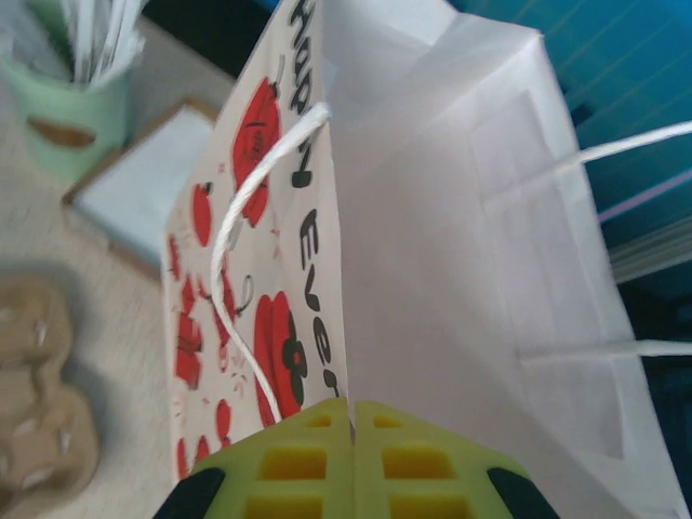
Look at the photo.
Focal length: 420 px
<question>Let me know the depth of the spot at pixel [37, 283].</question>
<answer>15.7 inches</answer>
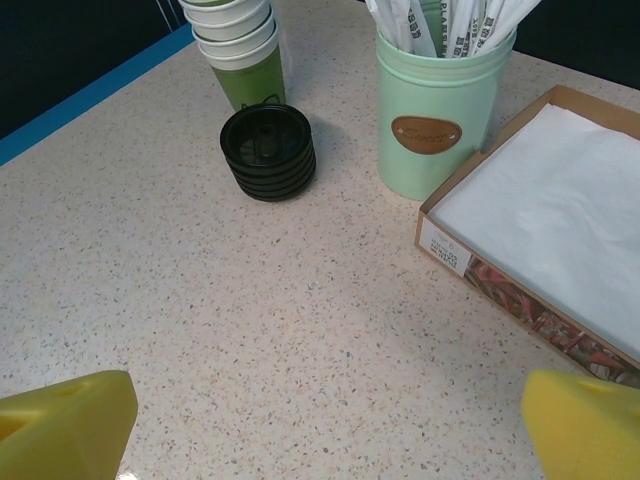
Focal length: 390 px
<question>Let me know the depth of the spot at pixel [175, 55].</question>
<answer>24.2 inches</answer>
